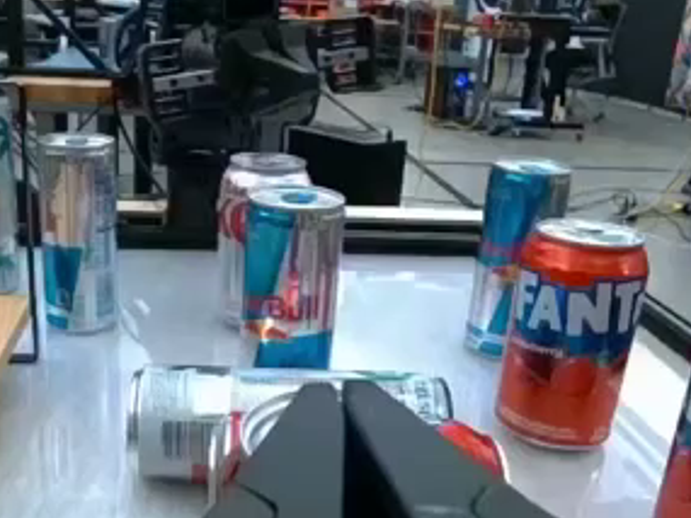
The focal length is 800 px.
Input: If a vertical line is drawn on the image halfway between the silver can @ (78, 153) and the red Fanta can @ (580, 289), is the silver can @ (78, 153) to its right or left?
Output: left
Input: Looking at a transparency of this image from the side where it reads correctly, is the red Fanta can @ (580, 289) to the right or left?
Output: right
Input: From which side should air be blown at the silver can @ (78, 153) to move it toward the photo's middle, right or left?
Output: left
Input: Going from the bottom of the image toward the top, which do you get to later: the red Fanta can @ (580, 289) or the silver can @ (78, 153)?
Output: the silver can
